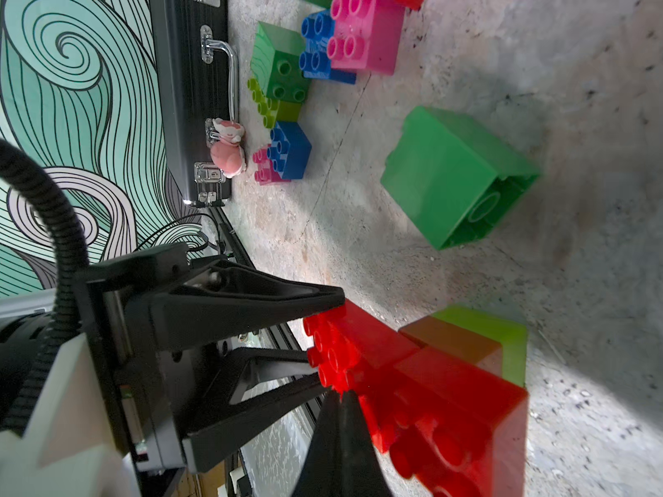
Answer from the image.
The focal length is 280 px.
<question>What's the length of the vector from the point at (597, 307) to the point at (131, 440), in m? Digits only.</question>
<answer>0.182</answer>
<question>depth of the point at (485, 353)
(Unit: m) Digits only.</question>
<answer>0.093</answer>
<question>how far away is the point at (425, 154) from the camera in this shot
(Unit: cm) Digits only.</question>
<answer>9.6</answer>
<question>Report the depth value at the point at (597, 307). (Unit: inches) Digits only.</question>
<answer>3.5</answer>
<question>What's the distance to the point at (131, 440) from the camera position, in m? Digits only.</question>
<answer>0.120</answer>
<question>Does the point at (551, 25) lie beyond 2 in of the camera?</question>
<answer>Yes</answer>
